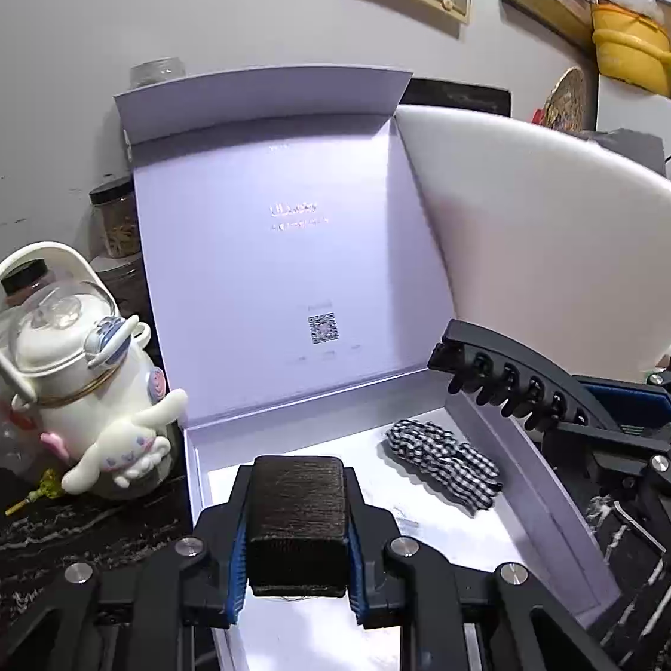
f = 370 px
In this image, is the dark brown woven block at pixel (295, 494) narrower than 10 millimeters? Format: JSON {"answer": false}
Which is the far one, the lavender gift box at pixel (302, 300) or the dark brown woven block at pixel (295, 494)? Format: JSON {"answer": "lavender gift box"}
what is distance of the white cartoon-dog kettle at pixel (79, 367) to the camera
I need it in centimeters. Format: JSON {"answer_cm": 17.8}
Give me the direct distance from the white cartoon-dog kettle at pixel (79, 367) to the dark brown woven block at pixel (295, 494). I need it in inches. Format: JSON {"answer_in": 5.9}
